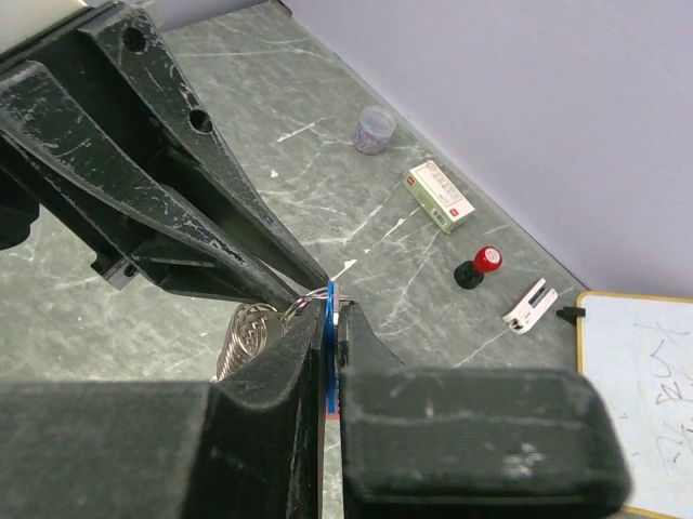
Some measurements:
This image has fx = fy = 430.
Prompt: Is the white clip closer to the image's right edge than to its left edge?
(A) yes (B) no
Response: A

Prompt: Pulling the white clip to centre it in the picture: is the trailing edge its left or right side?
(A) left (B) right
Response: B

